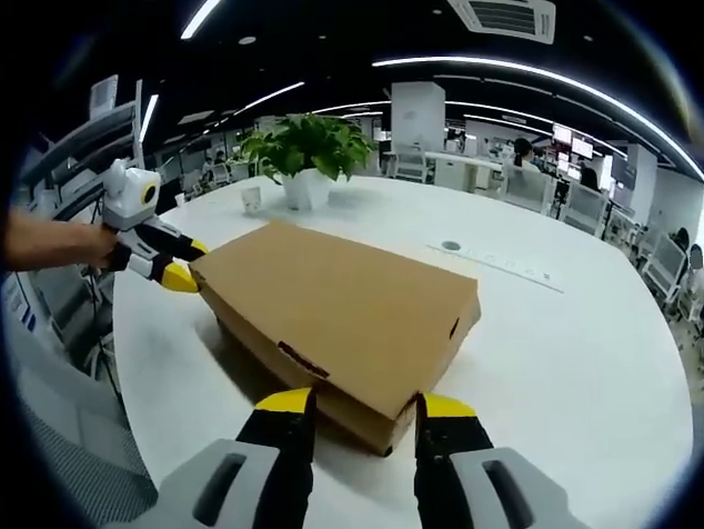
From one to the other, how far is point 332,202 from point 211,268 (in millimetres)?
577

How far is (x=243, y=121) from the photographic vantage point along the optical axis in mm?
5138

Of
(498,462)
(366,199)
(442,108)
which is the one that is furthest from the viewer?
(442,108)

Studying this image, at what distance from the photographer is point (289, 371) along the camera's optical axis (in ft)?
0.411

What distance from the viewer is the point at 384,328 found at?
0.131 m

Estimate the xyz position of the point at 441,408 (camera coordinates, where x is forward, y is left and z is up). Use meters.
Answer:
(0.081, -0.038, -0.061)

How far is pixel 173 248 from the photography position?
0.253 metres

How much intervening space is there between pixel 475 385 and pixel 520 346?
0.091 meters

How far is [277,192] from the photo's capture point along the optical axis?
3.270 ft

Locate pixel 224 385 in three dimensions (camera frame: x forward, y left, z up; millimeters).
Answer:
(205, 142, -128)

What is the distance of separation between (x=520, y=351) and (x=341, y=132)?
669 millimetres

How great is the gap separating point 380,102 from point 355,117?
0.807 m

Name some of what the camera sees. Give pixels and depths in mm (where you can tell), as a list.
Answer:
- round cable port (449, 245)
- long strip (502, 267): 378 mm
- plant (309, 153): 578 mm

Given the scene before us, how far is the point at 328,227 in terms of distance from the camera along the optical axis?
0.569m

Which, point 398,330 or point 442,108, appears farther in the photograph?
point 442,108

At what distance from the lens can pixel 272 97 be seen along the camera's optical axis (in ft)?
15.148

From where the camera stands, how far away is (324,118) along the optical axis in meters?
0.578

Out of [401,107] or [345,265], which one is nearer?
[345,265]
